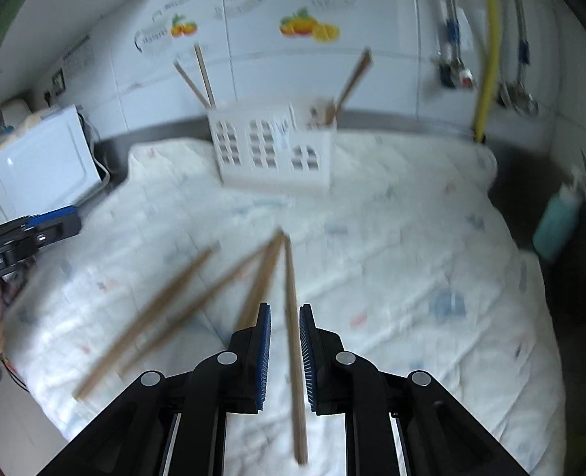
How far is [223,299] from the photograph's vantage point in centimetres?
23.2

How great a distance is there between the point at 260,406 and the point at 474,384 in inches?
7.54

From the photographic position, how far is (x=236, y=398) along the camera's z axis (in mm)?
61

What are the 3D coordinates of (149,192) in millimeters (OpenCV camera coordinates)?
(-285, -95, 435)

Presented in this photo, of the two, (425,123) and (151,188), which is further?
(151,188)

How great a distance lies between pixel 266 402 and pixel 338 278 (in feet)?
0.455

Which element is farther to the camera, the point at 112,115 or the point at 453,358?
the point at 112,115

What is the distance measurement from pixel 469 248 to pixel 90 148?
0.856 metres

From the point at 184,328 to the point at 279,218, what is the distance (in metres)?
0.188

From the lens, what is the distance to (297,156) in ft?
1.108

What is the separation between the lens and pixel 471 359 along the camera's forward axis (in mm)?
158

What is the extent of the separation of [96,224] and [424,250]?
0.540m

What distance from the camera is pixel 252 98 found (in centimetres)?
41.3

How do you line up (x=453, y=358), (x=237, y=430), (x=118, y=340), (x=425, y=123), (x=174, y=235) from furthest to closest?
(x=425, y=123), (x=174, y=235), (x=118, y=340), (x=453, y=358), (x=237, y=430)

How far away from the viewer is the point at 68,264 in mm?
280

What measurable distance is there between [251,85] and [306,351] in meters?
0.454

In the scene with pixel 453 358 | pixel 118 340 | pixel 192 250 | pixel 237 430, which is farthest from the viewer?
pixel 192 250

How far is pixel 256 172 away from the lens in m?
0.374

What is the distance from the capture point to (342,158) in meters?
0.413

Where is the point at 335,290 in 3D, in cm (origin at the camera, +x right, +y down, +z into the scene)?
(4.1, 5.0, 23.6)

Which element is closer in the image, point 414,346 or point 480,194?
point 414,346

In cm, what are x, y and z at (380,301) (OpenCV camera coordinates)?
(8.3, 5.9, 22.1)

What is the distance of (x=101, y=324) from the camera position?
0.203 meters
